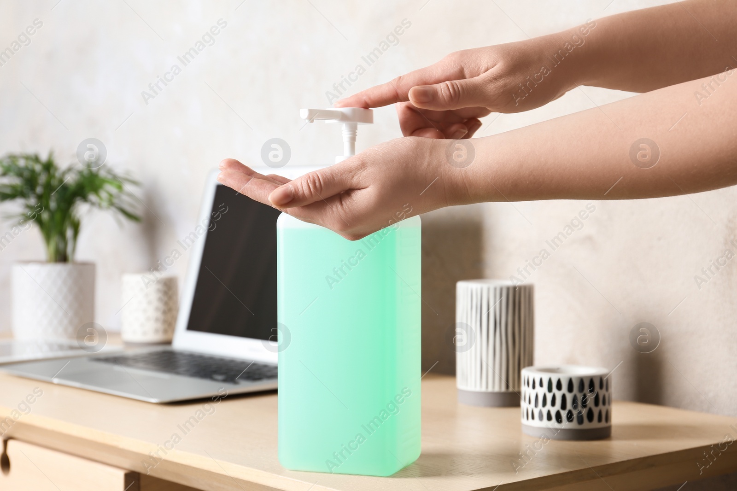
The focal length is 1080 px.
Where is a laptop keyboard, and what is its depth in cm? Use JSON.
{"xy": [195, 365], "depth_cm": 112.7}
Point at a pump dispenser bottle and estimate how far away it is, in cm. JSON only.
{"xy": [347, 337], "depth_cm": 76.2}
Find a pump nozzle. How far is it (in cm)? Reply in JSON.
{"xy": [346, 121], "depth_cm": 77.8}
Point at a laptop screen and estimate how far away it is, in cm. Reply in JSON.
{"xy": [237, 270], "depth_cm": 122.6}
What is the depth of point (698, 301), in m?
0.952
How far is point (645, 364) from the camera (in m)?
0.989
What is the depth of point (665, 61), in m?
0.828
